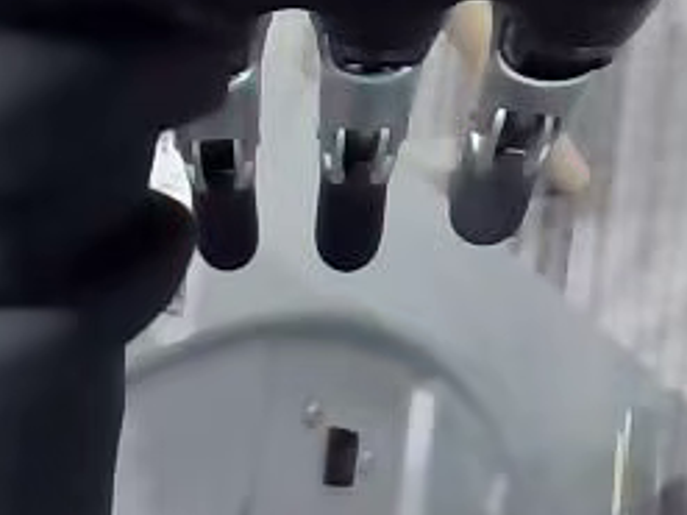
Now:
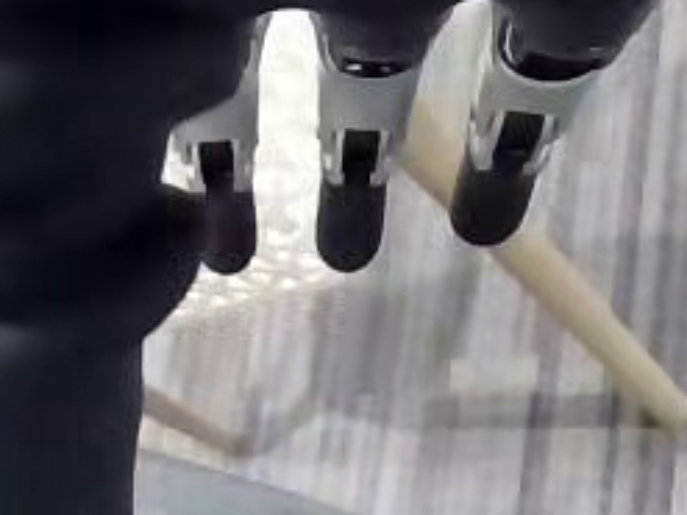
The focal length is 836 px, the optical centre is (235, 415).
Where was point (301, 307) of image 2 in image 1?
hidden
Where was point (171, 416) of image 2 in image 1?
hidden
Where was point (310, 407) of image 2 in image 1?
hidden
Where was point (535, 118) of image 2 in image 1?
on the gripper
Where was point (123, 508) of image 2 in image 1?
on the gripper
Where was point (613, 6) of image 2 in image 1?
on the gripper
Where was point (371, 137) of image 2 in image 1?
on the gripper
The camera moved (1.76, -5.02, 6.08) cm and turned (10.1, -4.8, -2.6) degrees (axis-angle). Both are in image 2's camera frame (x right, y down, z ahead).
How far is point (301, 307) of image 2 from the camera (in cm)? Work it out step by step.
Match in image 1: hidden, so can't triangulate
Estimated depth ~ 84.3 cm
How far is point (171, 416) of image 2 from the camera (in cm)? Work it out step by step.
Match in image 1: hidden, so can't triangulate
Estimated depth ~ 93.0 cm
